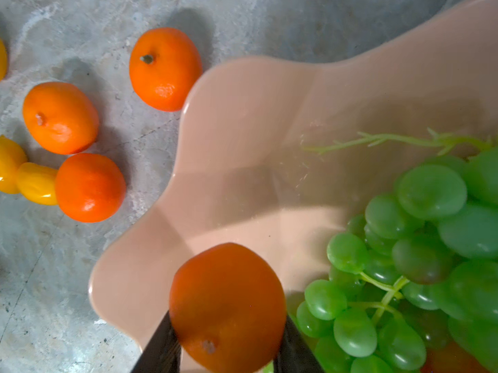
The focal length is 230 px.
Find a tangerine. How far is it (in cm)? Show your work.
Location: (226, 304)
Edge pixels: (176, 334), (282, 289)
Apparent size = sqrt((282 - 176)**2 + (334 - 289)**2) = 115 px
Physical size ~ 3.7 cm
Distance from the camera = focal length * physical size / apparent size = 230 * 3.7 / 115 = 7.4 cm
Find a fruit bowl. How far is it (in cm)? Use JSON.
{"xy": [260, 194], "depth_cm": 13.2}
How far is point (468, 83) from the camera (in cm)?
8.2
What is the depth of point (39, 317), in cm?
20.2
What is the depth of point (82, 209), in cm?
14.5
